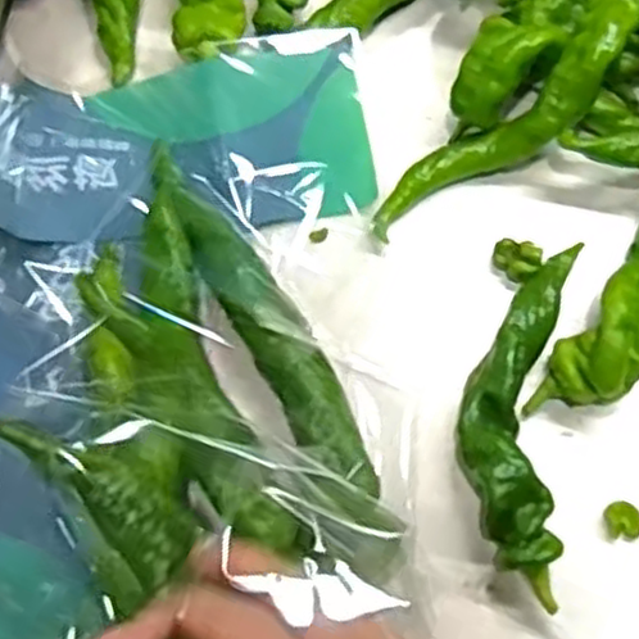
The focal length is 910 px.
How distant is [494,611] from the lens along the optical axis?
1.398 ft

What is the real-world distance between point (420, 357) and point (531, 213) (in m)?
0.103

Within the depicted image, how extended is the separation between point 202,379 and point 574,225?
219mm

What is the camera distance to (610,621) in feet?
1.384

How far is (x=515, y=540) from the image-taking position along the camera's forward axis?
41.0cm

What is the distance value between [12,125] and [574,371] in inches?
12.36

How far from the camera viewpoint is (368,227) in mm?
492

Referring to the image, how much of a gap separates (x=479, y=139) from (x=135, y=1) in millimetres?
221

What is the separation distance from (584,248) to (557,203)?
0.100 feet

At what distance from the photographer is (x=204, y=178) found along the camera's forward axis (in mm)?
493

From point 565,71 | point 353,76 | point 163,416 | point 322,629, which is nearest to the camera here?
point 322,629

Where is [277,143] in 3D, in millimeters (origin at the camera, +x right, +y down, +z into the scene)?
(-23, -99, 508)

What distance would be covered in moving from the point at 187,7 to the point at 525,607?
0.365m

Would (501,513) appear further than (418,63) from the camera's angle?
No

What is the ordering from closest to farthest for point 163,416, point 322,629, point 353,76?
point 322,629 < point 163,416 < point 353,76

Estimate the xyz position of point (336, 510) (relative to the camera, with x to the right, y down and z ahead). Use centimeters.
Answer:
(0.8, 8.4, 41.1)

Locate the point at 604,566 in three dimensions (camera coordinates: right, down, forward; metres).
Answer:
(0.136, 0.117, 0.432)

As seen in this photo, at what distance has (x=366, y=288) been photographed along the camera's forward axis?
48.7 cm

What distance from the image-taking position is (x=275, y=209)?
493 mm

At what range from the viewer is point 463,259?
0.490 m

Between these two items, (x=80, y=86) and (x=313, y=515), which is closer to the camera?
(x=313, y=515)

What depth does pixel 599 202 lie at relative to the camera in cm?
49.9

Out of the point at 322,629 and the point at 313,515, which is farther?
the point at 313,515
